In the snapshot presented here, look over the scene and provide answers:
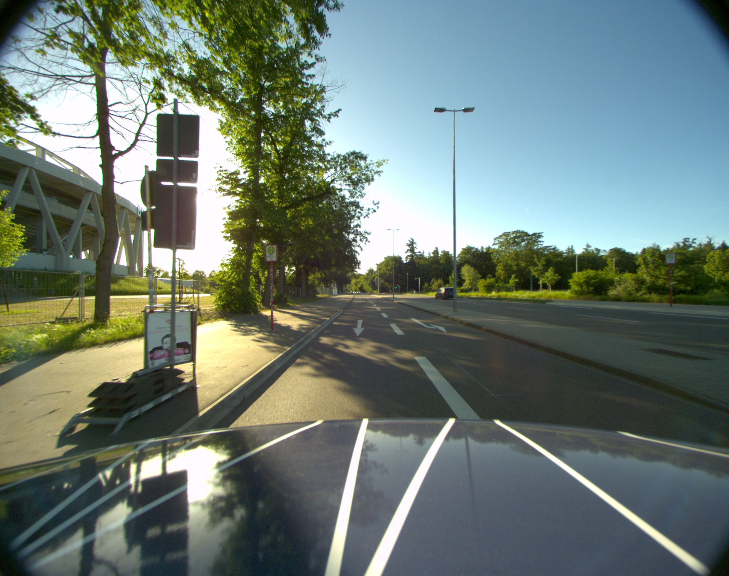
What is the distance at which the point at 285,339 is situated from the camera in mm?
8115

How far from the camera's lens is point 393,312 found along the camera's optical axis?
1859cm

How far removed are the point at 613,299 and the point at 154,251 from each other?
104 ft

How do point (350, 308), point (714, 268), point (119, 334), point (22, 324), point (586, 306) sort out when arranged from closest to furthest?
point (119, 334) → point (22, 324) → point (586, 306) → point (350, 308) → point (714, 268)

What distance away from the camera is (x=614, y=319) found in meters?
11.7

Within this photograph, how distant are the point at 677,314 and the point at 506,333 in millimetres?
11470

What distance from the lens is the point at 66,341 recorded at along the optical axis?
641cm

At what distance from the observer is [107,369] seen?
5.10m

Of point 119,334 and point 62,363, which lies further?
point 119,334

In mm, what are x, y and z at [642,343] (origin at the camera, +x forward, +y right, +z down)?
(7059, 7617, 1457)

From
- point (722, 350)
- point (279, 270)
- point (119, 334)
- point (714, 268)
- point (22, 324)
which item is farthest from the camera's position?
point (714, 268)

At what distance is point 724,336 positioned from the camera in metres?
7.52

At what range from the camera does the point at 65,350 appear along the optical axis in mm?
6240

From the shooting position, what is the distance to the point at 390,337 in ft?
30.1

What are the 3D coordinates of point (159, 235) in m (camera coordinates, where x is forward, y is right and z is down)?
(3.49, -2.81, -0.76)

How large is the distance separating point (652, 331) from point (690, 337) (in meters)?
0.90

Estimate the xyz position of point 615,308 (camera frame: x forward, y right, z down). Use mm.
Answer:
(15584, 15218, 1082)

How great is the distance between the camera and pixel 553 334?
7975 mm

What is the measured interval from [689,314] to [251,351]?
63.0ft

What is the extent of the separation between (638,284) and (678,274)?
240 cm

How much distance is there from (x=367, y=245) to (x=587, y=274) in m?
31.9

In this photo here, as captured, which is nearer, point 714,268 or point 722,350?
point 722,350
